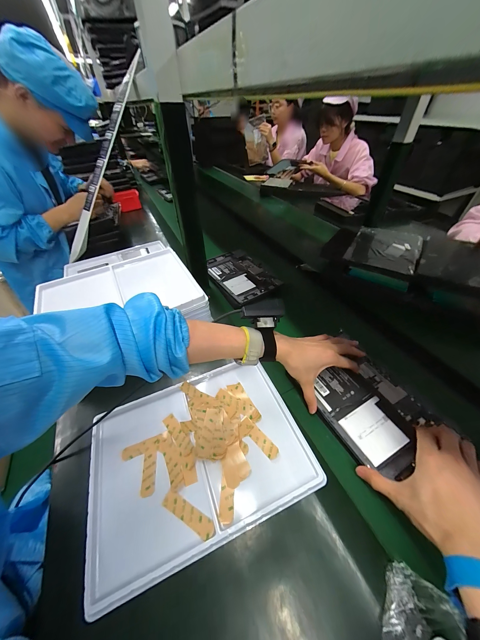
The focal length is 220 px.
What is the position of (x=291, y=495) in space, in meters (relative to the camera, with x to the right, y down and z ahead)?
(0.072, 0.243, 0.308)

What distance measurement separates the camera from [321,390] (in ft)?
1.34

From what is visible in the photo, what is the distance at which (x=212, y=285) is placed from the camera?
0.66 meters

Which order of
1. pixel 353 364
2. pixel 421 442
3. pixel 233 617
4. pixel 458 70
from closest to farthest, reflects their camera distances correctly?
pixel 233 617 < pixel 421 442 < pixel 353 364 < pixel 458 70

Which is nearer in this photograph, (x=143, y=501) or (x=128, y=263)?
(x=143, y=501)

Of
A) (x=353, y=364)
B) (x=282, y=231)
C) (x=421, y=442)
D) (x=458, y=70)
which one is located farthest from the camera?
(x=282, y=231)

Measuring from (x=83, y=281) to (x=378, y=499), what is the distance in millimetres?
720

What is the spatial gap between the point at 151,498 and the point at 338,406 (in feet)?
1.07

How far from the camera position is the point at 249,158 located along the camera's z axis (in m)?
1.99

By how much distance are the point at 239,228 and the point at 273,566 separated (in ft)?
3.96

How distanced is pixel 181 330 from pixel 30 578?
1.273 feet

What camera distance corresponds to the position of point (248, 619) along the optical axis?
0.25m

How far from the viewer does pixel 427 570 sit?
25.6cm

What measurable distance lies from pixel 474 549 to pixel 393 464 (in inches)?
5.09

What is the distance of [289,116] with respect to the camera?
4.880ft

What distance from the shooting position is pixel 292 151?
158.9 centimetres

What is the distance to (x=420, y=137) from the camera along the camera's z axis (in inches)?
60.65

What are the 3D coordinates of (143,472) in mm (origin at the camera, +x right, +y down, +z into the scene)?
(-151, 237, 346)

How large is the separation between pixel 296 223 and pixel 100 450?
1144 millimetres

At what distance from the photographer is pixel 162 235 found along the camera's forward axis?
94.9 cm

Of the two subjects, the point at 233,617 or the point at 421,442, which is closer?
the point at 233,617

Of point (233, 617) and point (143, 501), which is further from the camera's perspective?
point (143, 501)

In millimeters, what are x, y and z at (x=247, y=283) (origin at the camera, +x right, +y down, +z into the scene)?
(22, -106, 649)
